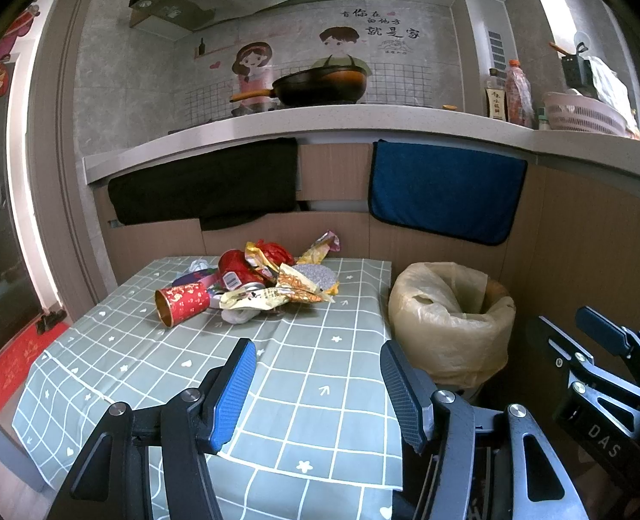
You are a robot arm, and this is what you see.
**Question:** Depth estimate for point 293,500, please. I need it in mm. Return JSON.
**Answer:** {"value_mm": 148}

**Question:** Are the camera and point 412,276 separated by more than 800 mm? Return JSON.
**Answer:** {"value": false}

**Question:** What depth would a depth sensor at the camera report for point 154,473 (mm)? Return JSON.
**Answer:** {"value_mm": 149}

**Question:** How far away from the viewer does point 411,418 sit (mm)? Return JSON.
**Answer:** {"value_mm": 69}

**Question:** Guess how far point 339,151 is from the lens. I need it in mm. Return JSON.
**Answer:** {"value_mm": 530}

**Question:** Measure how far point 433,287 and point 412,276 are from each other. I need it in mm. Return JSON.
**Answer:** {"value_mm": 45}

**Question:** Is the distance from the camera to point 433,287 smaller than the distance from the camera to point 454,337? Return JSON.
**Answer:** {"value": false}

